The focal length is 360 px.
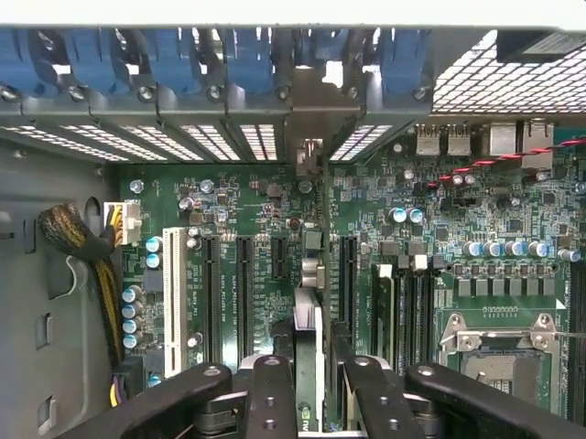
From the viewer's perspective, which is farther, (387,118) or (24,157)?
(24,157)

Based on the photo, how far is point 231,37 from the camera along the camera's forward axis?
0.086 meters

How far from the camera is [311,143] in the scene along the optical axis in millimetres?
149

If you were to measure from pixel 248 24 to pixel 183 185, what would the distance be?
0.159 meters

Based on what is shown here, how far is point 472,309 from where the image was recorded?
0.718 feet

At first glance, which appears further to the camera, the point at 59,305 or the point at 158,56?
the point at 59,305

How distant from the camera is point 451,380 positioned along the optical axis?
9.5 centimetres

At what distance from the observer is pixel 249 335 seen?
0.708ft

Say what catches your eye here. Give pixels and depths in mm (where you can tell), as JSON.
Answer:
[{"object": "gpu", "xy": [309, 273]}, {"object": "green motherboard", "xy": [229, 211], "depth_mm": 215}, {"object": "blue clips", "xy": [182, 55], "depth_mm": 92}]

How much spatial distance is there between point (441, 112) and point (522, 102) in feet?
0.113

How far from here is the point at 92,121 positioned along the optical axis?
11.5 centimetres

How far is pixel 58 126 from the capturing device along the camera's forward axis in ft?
0.392

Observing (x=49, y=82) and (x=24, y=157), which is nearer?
(x=49, y=82)

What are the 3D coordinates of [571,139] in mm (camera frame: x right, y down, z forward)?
(161, -49, 205)

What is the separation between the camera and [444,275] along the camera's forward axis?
21.9 cm

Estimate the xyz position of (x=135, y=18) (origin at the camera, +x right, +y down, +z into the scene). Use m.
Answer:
(-0.029, -0.037, 0.065)

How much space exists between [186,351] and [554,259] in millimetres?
230

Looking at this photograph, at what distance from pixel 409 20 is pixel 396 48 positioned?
0.087 ft
